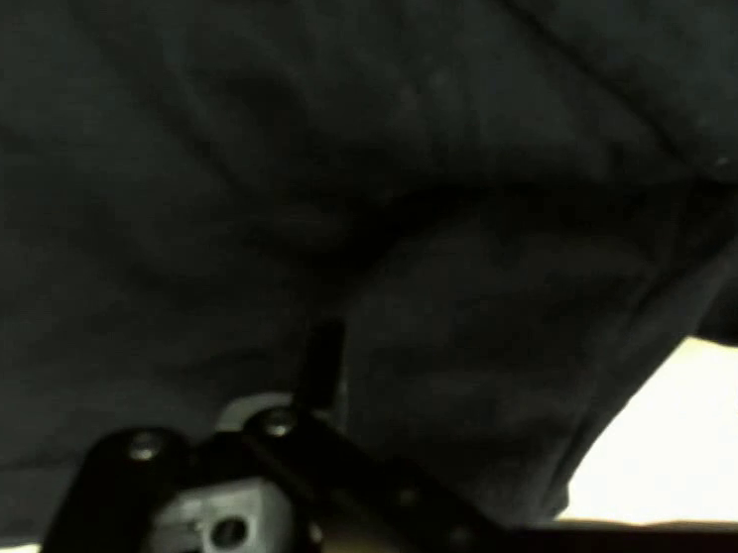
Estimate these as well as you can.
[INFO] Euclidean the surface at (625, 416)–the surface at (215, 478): 11.4 cm
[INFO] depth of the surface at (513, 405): 14.7 cm
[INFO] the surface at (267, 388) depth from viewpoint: 16.6 cm
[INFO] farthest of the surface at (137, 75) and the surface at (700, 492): the surface at (700, 492)
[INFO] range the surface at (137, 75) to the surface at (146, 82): 0.2 cm
